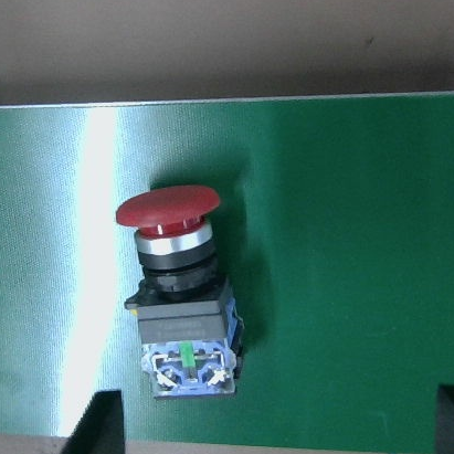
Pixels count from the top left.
**Question:** For a straight-on approach to the red-capped button, what lateral and vertical repositioning does the gripper need first (mm)?
**Answer:** 36 millimetres to the left and 56 millimetres up in the gripper's own frame.

**Question:** How far off is the red-capped button from whoever took this picture (mm)?
**Answer:** Maybe 177 millimetres.

